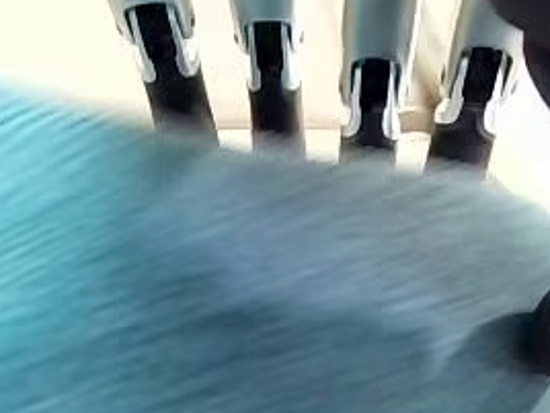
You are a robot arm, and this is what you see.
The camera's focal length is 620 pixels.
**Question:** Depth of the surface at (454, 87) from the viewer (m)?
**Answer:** 0.139 metres

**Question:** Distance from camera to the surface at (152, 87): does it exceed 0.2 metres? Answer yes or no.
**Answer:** No

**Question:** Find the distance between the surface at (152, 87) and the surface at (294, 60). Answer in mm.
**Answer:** 35 millimetres

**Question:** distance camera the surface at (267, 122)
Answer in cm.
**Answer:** 17.6 centimetres

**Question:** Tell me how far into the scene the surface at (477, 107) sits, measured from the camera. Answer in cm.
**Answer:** 13.8 centimetres

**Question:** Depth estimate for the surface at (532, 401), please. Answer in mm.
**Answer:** 112 millimetres

